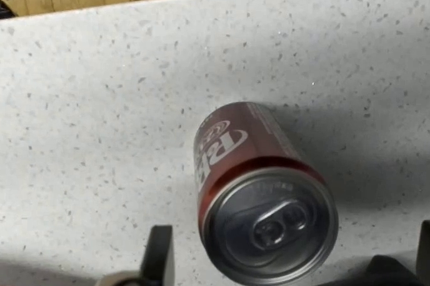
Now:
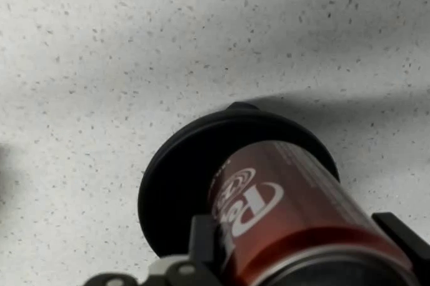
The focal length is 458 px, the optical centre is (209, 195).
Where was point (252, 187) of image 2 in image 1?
moved
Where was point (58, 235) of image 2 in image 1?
out of view
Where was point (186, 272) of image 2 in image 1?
on the gripper
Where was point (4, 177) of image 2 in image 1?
out of view
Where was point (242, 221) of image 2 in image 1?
moved
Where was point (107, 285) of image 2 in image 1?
on the gripper
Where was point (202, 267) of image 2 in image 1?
on the gripper
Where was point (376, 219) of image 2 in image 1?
on the gripper
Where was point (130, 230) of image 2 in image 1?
out of view
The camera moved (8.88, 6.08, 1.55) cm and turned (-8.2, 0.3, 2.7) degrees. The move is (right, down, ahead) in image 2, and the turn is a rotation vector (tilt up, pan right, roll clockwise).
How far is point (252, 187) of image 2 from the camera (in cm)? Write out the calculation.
In image 1: it moved, so can't triangulate
Estimated depth ≈ 15.0 cm
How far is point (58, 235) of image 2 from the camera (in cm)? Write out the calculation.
In image 1: out of view, so can't triangulate
Estimated depth ≈ 34.3 cm
